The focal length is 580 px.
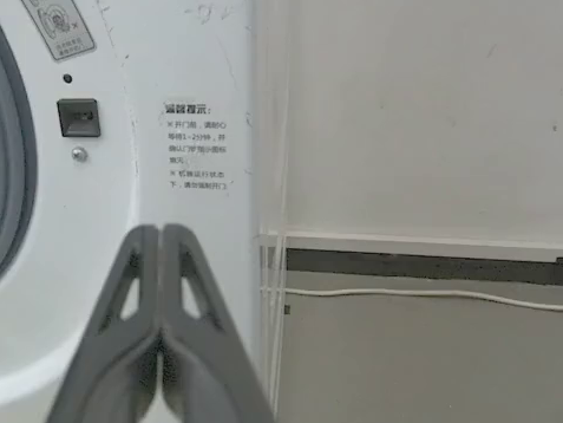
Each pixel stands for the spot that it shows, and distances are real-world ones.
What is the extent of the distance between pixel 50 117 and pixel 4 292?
14.2 cm

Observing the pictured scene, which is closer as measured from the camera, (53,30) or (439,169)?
(53,30)

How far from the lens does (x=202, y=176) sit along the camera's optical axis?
0.956ft

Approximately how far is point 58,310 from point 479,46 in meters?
0.627

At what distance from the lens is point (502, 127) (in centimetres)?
83.2

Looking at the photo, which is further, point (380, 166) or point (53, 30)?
point (380, 166)

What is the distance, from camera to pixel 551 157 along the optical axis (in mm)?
849

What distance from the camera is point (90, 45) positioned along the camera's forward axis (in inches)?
11.00

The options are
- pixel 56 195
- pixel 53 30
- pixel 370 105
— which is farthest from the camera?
pixel 370 105

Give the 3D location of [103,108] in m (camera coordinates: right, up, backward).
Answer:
(-0.094, 0.056, -0.295)

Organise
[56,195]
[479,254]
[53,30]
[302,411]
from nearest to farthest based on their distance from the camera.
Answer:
[53,30]
[56,195]
[302,411]
[479,254]

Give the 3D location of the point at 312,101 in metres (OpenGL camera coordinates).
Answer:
(0.038, 0.153, -0.827)

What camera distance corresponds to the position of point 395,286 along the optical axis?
3.045 feet

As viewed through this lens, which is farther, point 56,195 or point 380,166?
point 380,166

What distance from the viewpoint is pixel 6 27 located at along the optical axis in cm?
27.7

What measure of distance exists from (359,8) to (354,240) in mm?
340

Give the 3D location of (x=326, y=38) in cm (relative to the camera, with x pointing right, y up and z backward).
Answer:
(5.4, 22.6, -78.4)

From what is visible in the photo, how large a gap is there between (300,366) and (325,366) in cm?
3.2

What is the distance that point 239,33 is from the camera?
0.842ft

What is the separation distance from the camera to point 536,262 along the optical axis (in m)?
0.918

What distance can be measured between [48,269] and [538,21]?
663mm

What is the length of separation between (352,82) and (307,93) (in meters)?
0.060

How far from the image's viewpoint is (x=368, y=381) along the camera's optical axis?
78.0 centimetres
